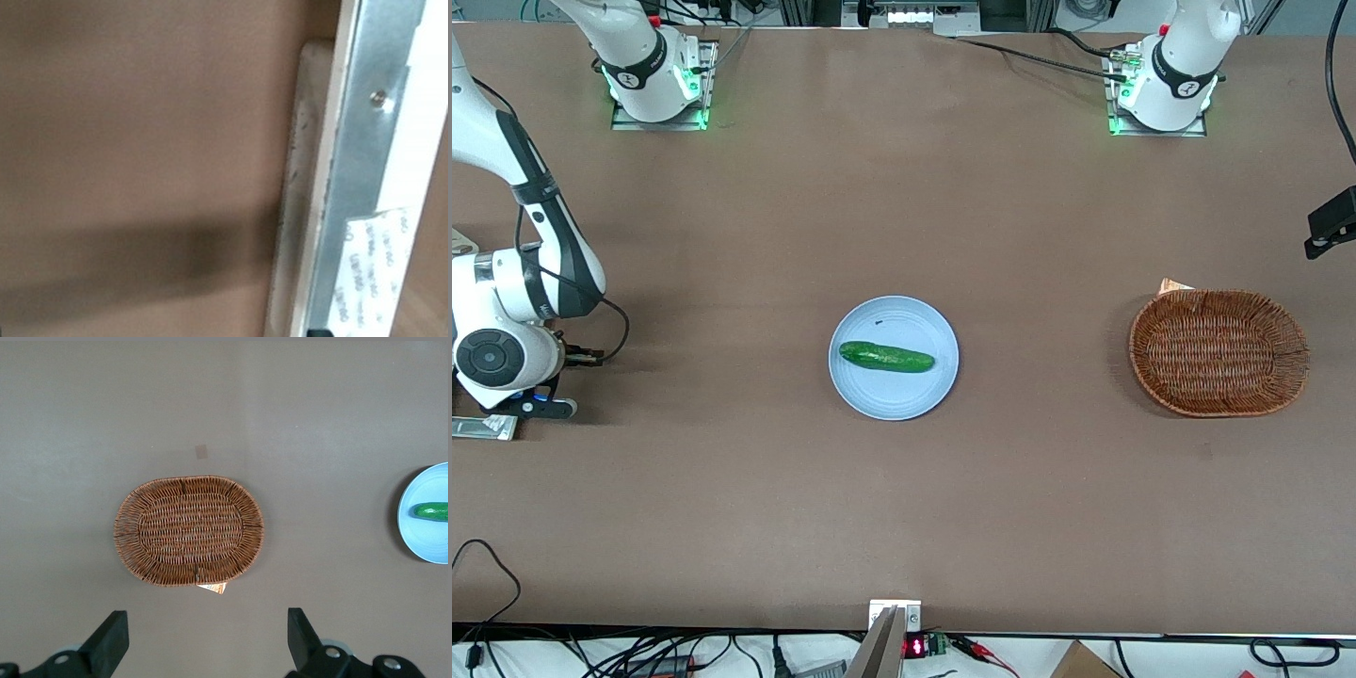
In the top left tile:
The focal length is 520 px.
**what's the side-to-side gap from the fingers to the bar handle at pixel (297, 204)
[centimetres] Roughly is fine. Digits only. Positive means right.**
+5

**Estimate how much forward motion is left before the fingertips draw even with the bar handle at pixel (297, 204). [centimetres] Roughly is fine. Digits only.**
4

